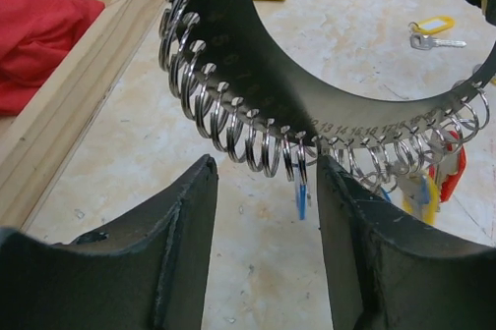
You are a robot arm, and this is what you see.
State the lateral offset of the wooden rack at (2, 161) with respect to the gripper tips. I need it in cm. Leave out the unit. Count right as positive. -16.8
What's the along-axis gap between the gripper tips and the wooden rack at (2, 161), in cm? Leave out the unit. 5.0
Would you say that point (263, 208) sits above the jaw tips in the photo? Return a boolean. False
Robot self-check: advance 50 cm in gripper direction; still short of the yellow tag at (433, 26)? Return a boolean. False
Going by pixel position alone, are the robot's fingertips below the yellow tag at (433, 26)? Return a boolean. True
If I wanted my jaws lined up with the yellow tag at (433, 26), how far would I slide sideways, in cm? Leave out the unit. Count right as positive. +17.4
